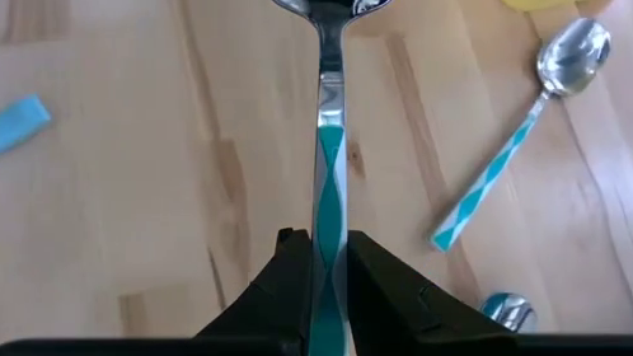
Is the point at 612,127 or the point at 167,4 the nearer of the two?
the point at 167,4

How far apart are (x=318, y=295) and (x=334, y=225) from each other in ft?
0.053

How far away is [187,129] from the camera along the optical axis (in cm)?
20.3

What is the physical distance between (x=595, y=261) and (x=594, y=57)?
12.0 centimetres

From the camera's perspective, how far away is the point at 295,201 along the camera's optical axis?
0.209 meters

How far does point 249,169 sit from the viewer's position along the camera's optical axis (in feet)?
0.678

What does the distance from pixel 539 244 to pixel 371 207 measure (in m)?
0.102

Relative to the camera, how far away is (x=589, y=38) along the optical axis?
252 millimetres

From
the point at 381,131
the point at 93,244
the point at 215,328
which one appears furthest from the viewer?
the point at 381,131

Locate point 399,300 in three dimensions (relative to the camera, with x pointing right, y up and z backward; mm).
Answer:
(14, -21, -71)

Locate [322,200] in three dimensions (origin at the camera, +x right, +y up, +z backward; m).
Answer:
(0.001, -0.005, -0.096)

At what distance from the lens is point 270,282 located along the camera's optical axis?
0.075 m

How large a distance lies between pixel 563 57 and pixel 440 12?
0.078 m

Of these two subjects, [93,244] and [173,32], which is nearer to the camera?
[93,244]

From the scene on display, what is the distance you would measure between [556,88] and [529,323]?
14.0 centimetres

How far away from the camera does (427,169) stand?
232mm

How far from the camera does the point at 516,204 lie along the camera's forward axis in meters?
0.241

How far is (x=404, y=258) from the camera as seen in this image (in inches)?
8.58

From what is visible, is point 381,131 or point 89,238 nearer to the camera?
point 89,238

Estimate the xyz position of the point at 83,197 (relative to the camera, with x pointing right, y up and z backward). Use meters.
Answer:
(-0.107, -0.009, -0.185)

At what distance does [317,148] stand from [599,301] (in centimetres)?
23.0

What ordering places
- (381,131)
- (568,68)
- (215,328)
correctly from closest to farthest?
1. (215,328)
2. (381,131)
3. (568,68)

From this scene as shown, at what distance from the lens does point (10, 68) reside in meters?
0.187
